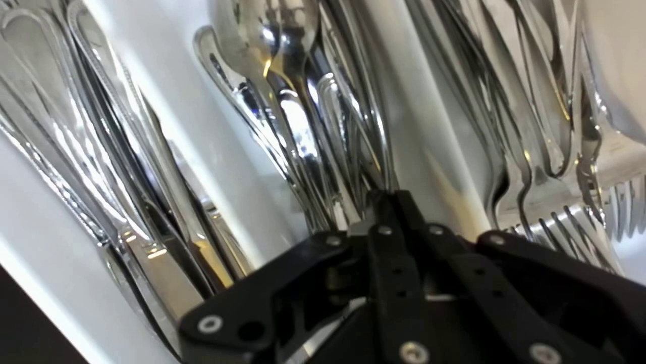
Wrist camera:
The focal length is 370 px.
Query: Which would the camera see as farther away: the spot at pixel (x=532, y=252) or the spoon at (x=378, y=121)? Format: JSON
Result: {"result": "spoon at (x=378, y=121)"}
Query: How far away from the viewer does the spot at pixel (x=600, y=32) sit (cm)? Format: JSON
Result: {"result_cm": 16.0}
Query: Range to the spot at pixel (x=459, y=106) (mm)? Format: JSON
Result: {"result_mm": 172}
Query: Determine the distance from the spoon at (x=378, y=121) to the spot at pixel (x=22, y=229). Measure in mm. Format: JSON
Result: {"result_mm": 163}
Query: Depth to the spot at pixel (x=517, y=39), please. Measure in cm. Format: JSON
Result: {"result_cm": 16.2}
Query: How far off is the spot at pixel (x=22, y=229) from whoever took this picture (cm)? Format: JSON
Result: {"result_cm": 16.1}
